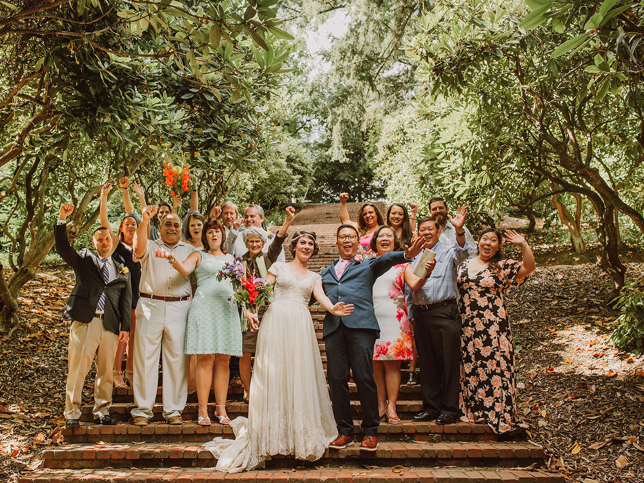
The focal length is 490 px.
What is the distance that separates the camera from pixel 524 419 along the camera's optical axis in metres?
5.19

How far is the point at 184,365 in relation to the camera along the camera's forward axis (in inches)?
186

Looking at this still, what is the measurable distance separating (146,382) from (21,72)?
4.16 m

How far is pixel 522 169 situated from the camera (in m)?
7.18

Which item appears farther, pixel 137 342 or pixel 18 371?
pixel 18 371

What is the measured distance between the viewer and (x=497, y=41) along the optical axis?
5.48 meters

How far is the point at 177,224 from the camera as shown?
4.98 metres

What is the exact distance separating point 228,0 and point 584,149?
931 centimetres

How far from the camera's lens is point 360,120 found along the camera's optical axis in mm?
14044

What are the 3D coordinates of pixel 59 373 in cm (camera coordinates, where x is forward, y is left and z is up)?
(636, 343, -173)

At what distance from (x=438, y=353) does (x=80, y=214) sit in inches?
218

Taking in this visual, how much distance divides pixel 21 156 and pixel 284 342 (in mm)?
6255

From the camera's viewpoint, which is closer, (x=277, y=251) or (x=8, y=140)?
(x=277, y=251)

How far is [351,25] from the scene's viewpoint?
41.7 ft

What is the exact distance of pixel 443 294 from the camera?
4809 millimetres

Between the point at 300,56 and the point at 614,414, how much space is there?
58.1 feet

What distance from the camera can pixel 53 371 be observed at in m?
6.37

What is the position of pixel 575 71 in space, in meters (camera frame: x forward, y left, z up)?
(6.10, -3.15, 2.11)

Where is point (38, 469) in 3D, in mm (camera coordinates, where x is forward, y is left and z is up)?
(4326, 2526, -2031)

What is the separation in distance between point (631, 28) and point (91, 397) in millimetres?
6000

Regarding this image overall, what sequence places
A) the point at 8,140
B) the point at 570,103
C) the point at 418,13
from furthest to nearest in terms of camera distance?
1. the point at 418,13
2. the point at 8,140
3. the point at 570,103

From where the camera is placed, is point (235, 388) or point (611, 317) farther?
point (611, 317)

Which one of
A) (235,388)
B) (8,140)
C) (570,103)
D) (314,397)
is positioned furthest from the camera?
(8,140)
